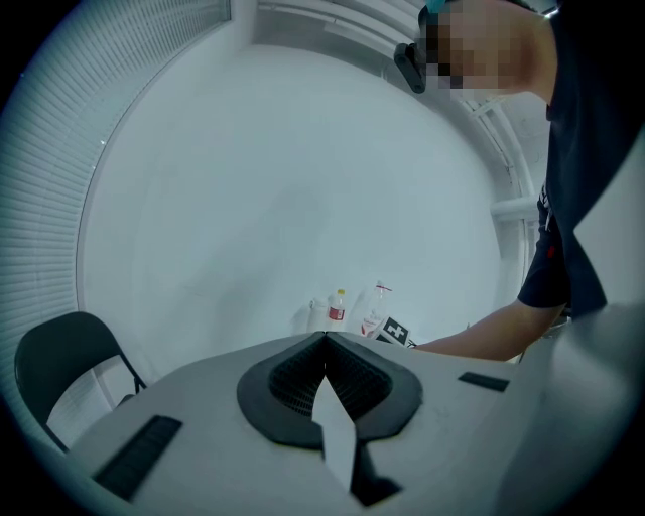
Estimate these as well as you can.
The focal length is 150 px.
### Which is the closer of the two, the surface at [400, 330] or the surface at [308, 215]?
the surface at [400, 330]

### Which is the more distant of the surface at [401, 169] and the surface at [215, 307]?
the surface at [401, 169]

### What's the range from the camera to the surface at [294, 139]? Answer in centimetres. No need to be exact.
61 centimetres

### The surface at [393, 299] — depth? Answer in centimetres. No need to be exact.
76 centimetres

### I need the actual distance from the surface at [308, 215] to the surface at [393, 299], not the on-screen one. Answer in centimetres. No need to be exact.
62 centimetres

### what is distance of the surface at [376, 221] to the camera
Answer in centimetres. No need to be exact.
73 centimetres

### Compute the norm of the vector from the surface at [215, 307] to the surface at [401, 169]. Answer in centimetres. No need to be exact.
120 centimetres

